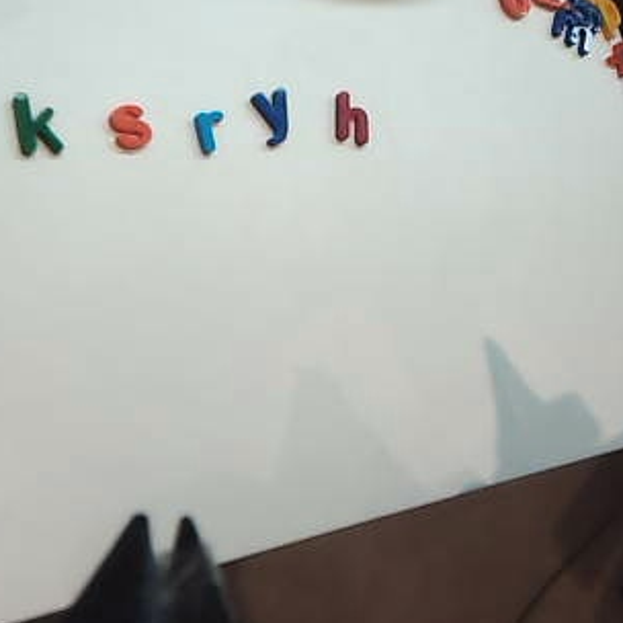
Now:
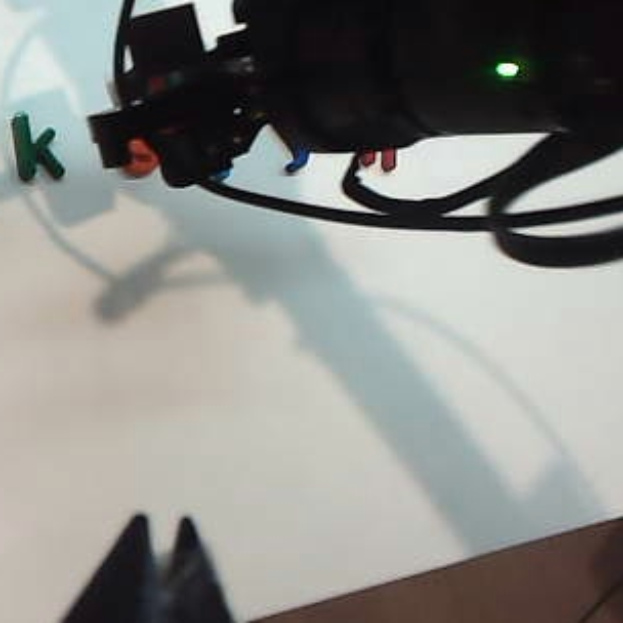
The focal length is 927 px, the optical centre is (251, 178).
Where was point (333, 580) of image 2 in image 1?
[321, 518]
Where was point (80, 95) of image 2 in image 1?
[76, 76]
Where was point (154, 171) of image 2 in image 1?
[147, 145]
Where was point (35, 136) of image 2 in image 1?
[35, 114]
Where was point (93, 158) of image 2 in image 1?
[89, 134]
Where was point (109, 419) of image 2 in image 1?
[113, 374]
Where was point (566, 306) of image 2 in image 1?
[525, 268]
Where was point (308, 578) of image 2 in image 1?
[298, 517]
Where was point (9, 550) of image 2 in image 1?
[26, 494]
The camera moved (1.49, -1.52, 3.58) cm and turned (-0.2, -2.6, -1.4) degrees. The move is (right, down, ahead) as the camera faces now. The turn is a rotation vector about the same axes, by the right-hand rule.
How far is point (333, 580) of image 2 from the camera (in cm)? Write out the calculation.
Match in image 1: (321, 518)
Lens distortion: small
Corrected for the turn = (321, 518) rotated by (0.2, 2.6, 1.4) degrees = (355, 518)
Shift in y = 518 − 580 = -62 px
Pixels from centre = 518 − 178 = 340 px
Depth = (focal length × move down − pixels from centre × move ahead) / shift = (927 × (-1.52) − 340 × 3.58) / (-62) = (-1409.04 − 1217.2) / (-62) = -2626.24 / (-62) = 42.4 cm
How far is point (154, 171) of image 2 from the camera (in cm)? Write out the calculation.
Match in image 1: (147, 145)
Lens distortion: small
Corrected for the turn = (147, 145) rotated by (0.2, 2.6, 1.4) degrees = (190, 140)
Shift in x = 190 − 154 = 36 px
Pixels from centre = 190 − 251 = -61 px
Depth = (focal length × move right − pixels from centre × move ahead) / shift = (927 × 1.49 − (-61) × 3.58) / 36 = (1381.23 − (-218.38)) / 36 = 1599.61 / 36 = 44.4 cm
